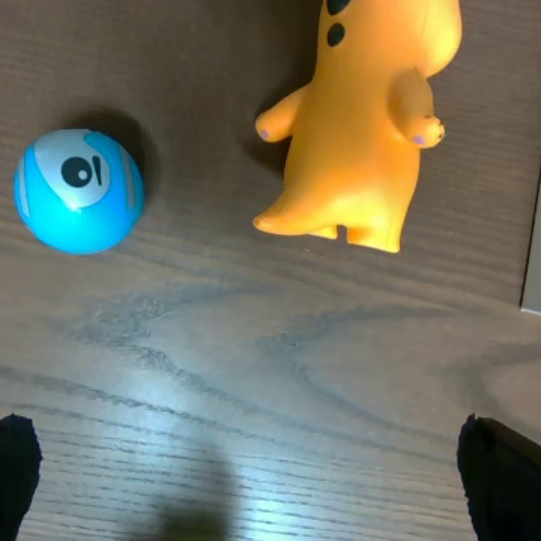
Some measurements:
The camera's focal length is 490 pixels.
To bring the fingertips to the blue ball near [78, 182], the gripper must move 7.0 centimeters to the left, 1.5 centimeters up and 13.2 centimeters forward.
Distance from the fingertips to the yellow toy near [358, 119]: 15.9 centimeters.
